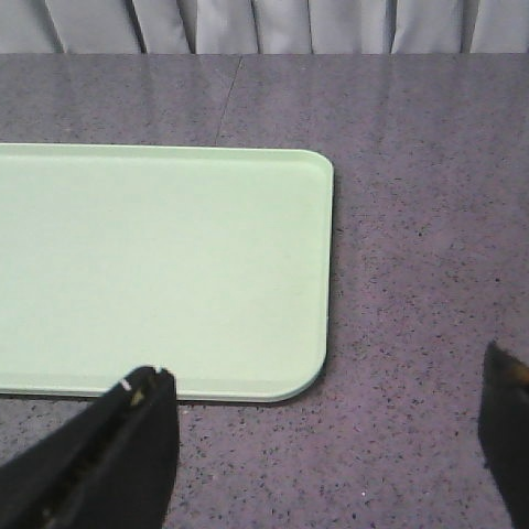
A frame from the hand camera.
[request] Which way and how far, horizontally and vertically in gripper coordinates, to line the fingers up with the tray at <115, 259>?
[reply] left: 15.3 centimetres; down: 7.7 centimetres
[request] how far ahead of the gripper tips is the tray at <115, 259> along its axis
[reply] 27.8 centimetres
